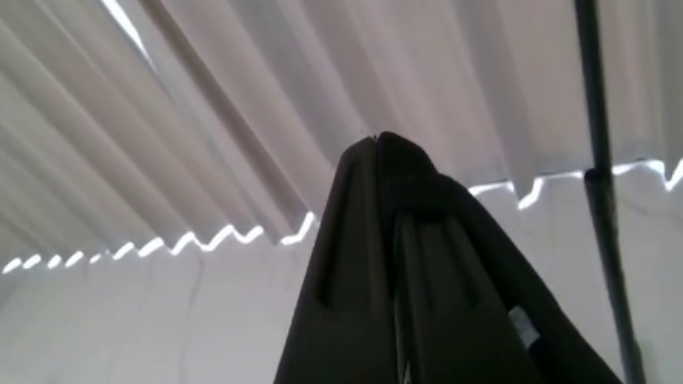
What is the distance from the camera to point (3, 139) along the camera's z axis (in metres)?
1.709

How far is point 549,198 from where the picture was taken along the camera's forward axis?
1501 mm

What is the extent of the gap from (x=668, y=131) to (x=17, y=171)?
2.129 metres

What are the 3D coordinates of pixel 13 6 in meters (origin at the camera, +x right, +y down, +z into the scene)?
(-0.875, -0.493, 1.293)

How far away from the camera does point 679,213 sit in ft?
4.289

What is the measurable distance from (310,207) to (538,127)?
79.1cm

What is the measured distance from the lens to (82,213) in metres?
2.004

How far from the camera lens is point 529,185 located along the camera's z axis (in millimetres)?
1533

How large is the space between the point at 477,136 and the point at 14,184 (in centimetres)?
172.3

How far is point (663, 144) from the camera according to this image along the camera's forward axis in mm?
1322

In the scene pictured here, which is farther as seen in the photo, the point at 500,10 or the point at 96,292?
the point at 96,292

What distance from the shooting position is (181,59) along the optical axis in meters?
1.343

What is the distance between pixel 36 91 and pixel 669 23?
172.6 centimetres

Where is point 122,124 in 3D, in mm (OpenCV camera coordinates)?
(-697, -217, 1578)

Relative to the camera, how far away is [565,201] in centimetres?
147.1

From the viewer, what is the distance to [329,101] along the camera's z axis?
142.4cm

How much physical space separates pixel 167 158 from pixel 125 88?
29.3 cm

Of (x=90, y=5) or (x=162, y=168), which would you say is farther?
(x=162, y=168)

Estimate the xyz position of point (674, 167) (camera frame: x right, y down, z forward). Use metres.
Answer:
(0.901, -0.068, 1.362)

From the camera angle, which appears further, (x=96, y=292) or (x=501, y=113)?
(x=96, y=292)

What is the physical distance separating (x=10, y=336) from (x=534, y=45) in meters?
2.311
